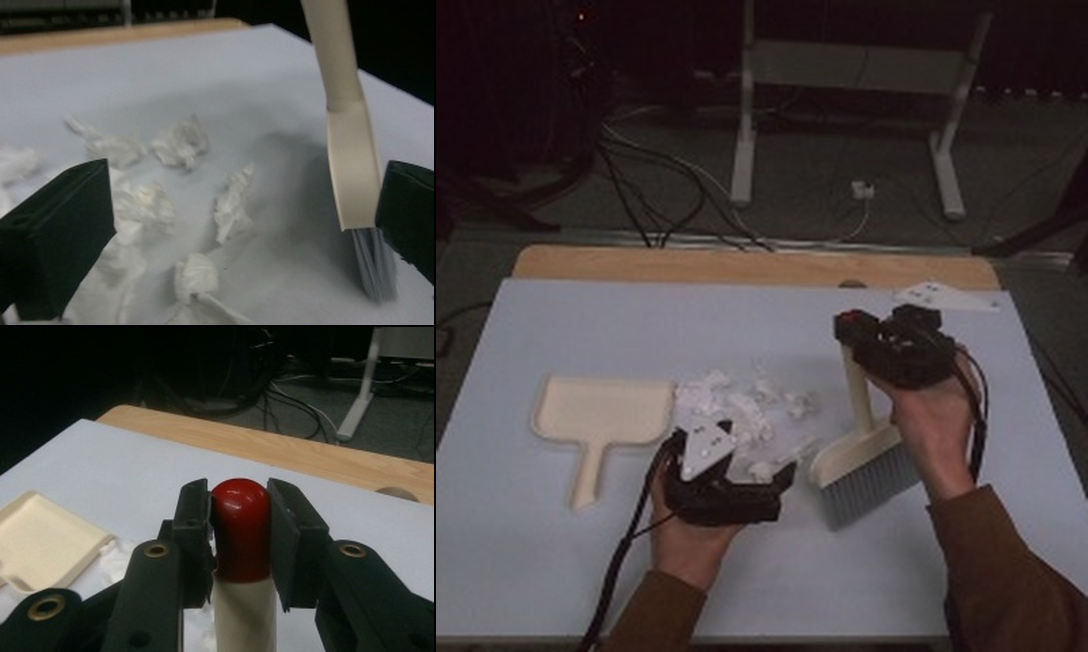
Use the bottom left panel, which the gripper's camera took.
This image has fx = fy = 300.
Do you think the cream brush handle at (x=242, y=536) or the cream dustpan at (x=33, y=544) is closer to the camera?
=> cream brush handle
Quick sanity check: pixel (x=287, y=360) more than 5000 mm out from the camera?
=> No.
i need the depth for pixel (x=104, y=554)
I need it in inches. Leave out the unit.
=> 13
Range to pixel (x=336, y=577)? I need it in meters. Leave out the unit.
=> 0.07
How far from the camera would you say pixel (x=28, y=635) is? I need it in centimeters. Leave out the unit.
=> 5
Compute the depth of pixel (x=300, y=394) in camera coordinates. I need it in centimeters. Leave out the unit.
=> 177
